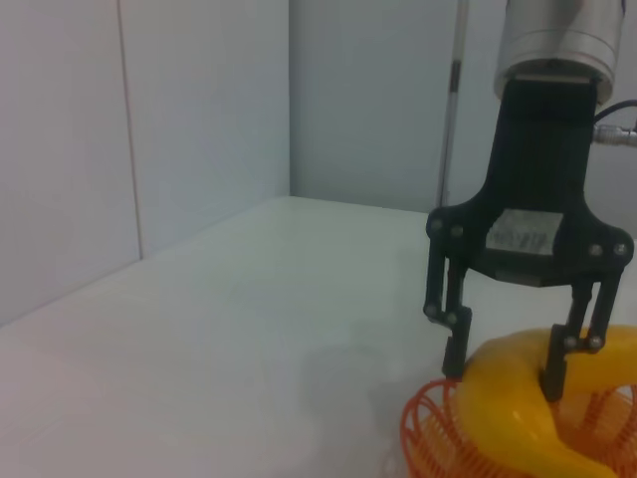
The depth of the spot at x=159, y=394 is forty-two centimetres.
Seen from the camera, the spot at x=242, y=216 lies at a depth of eighty-five centimetres.
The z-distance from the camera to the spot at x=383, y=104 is eighty-nine centimetres.
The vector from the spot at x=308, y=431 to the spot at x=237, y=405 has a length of five centimetres.
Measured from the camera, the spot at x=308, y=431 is thirty-eight centimetres away.
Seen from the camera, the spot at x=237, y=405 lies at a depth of forty centimetres.
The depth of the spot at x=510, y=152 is twenty-nine centimetres.
